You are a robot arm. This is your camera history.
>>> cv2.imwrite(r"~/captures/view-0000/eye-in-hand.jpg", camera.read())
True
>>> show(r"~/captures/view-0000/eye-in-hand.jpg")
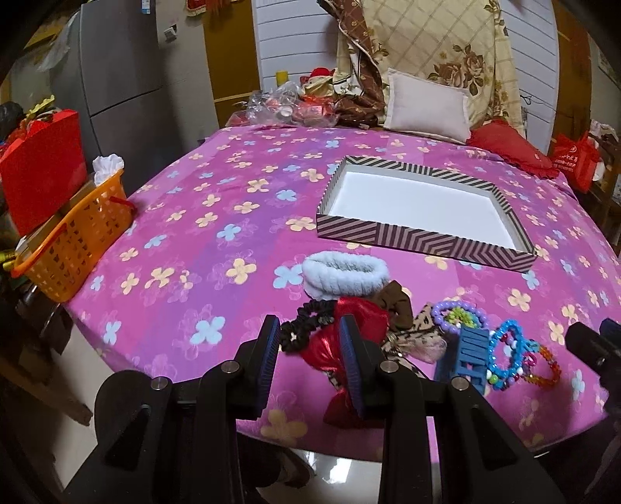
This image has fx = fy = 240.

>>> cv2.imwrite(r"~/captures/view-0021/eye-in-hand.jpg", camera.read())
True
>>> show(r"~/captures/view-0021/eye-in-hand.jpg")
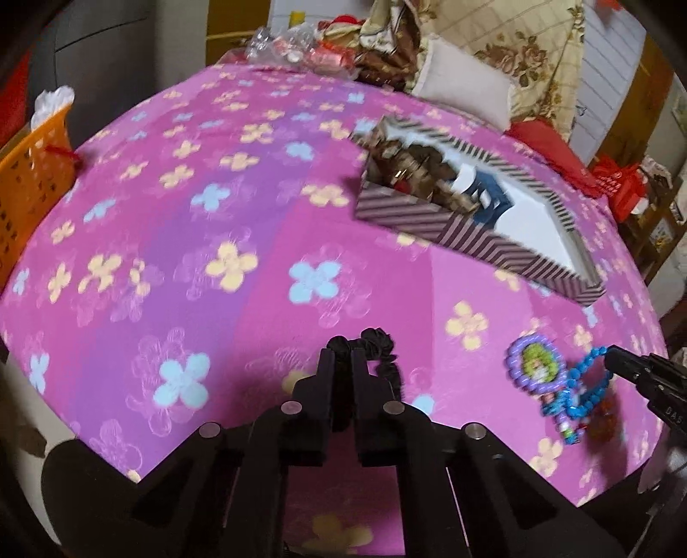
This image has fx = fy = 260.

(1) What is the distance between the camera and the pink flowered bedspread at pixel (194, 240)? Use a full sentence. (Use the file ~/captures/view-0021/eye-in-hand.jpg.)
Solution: The pink flowered bedspread at pixel (194, 240) lies at roughly 18.6 centimetres from the camera.
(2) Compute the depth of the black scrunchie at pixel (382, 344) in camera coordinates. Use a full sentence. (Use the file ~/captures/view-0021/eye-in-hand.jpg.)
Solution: Along the camera's viewing axis, the black scrunchie at pixel (382, 344) is 15.4 centimetres out.
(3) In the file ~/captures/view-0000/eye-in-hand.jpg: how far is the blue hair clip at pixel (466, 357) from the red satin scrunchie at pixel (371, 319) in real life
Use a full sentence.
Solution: The real-world distance between the red satin scrunchie at pixel (371, 319) and the blue hair clip at pixel (466, 357) is approximately 8.4 centimetres.
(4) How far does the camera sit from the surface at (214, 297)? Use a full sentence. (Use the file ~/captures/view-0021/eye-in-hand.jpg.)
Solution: The distance between the lens and the surface at (214, 297) is 16.4 centimetres.
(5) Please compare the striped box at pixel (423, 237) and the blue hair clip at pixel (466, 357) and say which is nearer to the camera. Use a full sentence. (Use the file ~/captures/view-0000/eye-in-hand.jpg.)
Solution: Of the striped box at pixel (423, 237) and the blue hair clip at pixel (466, 357), the one in front from the camera's view is the blue hair clip.
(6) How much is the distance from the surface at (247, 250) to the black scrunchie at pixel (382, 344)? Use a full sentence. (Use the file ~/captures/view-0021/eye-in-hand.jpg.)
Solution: The actual distance between the surface at (247, 250) and the black scrunchie at pixel (382, 344) is close to 12.1 centimetres.
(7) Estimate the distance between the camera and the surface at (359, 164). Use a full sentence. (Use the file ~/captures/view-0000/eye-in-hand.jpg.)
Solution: The range from the camera to the surface at (359, 164) is 45.1 centimetres.
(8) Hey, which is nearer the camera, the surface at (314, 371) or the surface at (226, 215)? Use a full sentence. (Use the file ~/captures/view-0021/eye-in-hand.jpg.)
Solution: The nearer to the camera, of the surface at (314, 371) and the surface at (226, 215), is the surface at (314, 371).
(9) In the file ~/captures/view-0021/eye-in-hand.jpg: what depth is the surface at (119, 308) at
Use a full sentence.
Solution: By my estimate, the surface at (119, 308) is 14.1 centimetres from the camera.
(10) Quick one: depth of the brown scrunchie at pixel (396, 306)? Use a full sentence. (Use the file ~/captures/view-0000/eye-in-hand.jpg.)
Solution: Along the camera's viewing axis, the brown scrunchie at pixel (396, 306) is 19.4 centimetres out.
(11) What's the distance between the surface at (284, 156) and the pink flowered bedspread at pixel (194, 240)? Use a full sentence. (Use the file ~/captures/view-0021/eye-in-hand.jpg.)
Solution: The segment joining the surface at (284, 156) and the pink flowered bedspread at pixel (194, 240) has a length of 15.3 centimetres.
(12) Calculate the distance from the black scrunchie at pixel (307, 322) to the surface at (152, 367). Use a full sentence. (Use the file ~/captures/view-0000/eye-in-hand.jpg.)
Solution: The direct distance between the black scrunchie at pixel (307, 322) and the surface at (152, 367) works out to 17.7 centimetres.
